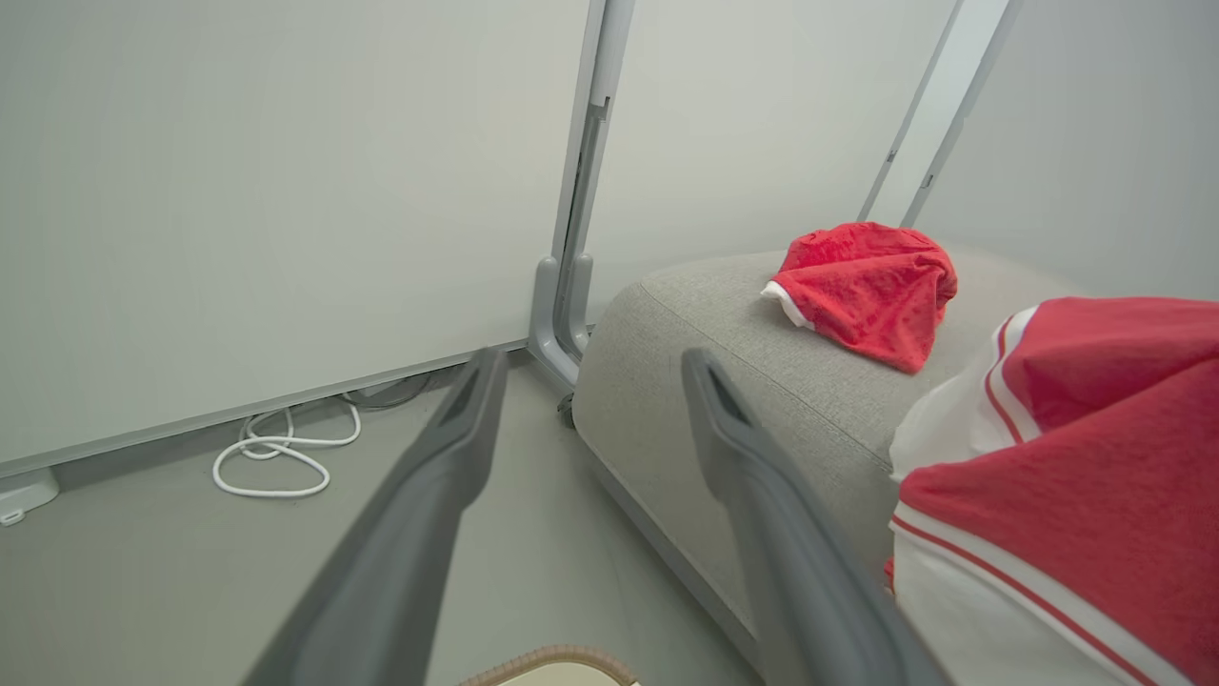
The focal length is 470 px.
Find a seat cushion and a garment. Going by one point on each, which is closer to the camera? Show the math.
Seat cushion: at (831, 401), depth ≈ 37.9 cm
Garment: at (861, 287), depth ≈ 42.3 cm
Comparison: 37.9 < 42.3
Closer: seat cushion
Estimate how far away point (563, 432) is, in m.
0.782
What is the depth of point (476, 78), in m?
0.573
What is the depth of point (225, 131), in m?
0.448
